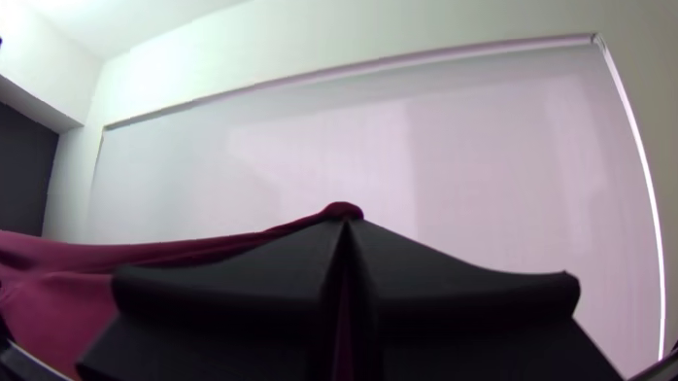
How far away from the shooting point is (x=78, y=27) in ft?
3.579

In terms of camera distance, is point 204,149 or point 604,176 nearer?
point 604,176

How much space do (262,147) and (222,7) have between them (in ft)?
2.135

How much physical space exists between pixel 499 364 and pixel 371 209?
753mm

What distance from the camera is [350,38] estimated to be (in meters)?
0.897

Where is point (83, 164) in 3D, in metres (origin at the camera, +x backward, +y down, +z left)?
(-1.201, -0.063, 1.175)

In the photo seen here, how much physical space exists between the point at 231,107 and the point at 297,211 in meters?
0.405

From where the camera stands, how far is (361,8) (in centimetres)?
91.1

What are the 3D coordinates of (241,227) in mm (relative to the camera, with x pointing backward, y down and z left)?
(-876, 106, 263)

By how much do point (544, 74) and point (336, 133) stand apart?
0.579 meters

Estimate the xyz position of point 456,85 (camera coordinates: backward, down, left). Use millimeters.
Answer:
(-782, -262, -299)

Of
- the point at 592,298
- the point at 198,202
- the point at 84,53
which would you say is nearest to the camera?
the point at 592,298

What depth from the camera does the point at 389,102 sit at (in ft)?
2.703

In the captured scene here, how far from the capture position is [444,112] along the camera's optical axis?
778 mm

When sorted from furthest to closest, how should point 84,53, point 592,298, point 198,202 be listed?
point 84,53
point 198,202
point 592,298

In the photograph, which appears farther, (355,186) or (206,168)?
(206,168)

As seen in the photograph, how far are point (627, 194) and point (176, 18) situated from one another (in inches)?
65.30

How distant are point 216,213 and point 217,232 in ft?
0.185

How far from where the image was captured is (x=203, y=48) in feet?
3.567

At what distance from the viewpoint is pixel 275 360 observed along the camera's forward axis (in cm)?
3.8

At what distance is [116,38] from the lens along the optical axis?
119.5 cm

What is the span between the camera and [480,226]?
0.703 m

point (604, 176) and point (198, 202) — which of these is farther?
point (198, 202)
